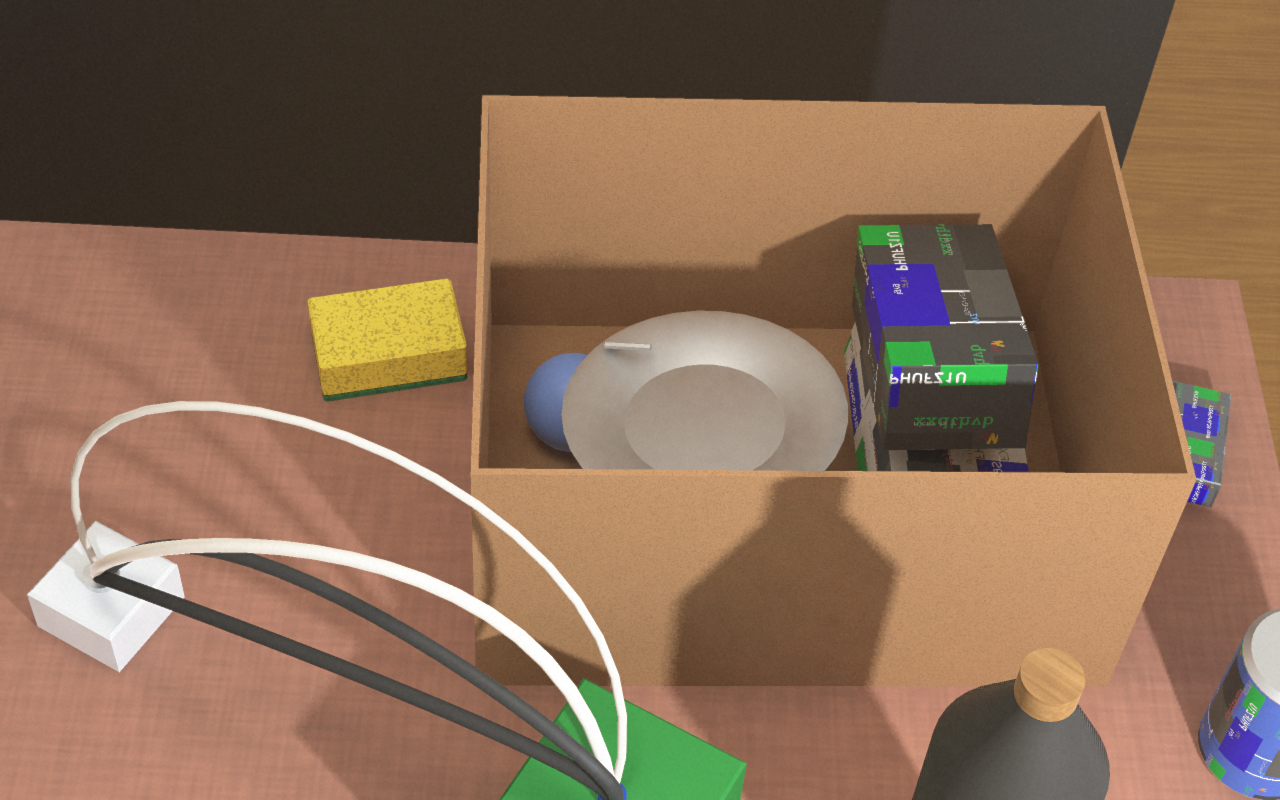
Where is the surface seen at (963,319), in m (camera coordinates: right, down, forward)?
(0.202, -0.050, 1.286)

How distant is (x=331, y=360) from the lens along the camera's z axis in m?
1.398

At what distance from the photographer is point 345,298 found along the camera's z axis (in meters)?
1.434

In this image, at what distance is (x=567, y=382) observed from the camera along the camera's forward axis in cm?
135.8

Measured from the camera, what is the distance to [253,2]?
5.930 feet

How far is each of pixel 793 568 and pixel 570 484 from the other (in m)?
0.154

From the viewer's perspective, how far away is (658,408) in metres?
1.334

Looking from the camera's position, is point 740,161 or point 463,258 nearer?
point 740,161

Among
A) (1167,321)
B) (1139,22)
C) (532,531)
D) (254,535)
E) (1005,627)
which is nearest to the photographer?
(532,531)

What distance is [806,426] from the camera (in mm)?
1311

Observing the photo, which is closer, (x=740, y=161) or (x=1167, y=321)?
(x=740, y=161)

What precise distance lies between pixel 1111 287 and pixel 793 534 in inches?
11.19

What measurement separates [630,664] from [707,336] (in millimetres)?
232

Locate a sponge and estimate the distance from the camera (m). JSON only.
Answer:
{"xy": [387, 339], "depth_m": 1.412}

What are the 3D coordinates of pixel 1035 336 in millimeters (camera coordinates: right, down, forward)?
(285, -46, 1487)

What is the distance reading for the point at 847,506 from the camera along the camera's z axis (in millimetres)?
1150

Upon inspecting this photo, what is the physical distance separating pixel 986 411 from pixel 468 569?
0.349m

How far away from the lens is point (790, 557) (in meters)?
1.188
